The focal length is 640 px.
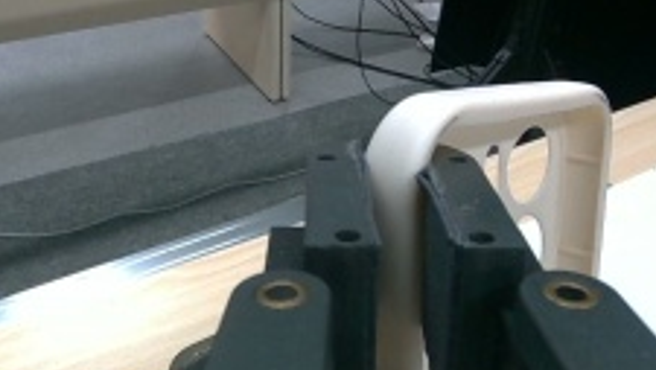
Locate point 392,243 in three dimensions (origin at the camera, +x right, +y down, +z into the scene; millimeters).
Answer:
(10, 9, 101)

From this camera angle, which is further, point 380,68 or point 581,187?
point 380,68

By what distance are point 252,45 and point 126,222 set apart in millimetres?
699

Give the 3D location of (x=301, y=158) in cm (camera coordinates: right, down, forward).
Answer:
(-6.8, -6.9, 164.5)

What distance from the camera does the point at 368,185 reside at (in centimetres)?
10.0

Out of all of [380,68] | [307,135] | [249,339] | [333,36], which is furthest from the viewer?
[333,36]

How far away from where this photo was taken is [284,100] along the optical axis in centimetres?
187.4

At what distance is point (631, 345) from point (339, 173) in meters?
0.050

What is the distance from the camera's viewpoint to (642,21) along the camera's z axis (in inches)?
49.92

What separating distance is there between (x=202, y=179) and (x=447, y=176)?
1504 millimetres

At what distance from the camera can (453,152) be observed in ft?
0.359

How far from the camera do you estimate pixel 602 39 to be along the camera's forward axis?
1373mm

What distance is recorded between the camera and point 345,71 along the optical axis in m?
2.034

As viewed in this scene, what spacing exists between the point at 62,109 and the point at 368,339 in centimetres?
189.1

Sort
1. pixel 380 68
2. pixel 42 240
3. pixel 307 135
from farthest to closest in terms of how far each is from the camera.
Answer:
1. pixel 380 68
2. pixel 307 135
3. pixel 42 240

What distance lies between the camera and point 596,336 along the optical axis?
0.065m

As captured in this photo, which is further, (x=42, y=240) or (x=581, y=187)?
(x=42, y=240)

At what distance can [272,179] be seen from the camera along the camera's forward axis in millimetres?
1576

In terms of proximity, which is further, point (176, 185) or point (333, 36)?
point (333, 36)

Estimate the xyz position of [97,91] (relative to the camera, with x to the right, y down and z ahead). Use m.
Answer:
(-0.688, -0.280, 1.883)

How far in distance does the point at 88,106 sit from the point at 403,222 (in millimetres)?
1863

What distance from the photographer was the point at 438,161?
4.10 inches

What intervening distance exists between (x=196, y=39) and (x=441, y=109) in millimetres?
2176
